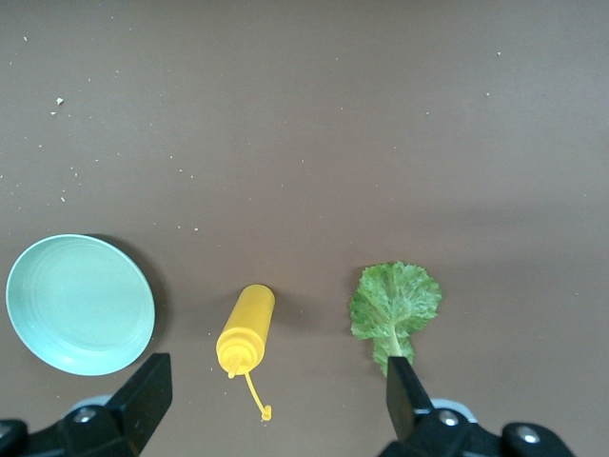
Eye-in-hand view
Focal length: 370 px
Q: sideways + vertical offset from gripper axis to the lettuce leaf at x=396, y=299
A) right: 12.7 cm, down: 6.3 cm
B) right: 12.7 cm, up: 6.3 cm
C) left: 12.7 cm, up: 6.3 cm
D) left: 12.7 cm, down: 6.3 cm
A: A
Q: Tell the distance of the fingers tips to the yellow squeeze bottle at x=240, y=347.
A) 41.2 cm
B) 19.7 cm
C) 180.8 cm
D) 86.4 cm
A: B
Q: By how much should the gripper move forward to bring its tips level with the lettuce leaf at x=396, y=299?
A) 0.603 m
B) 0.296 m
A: B
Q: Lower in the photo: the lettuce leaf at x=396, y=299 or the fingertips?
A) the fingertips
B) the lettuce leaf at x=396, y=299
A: A
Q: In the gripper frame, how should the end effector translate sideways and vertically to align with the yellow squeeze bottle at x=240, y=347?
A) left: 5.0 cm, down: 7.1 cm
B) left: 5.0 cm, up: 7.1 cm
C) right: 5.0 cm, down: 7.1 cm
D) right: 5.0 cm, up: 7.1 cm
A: A
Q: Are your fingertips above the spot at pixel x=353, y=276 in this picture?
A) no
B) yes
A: A
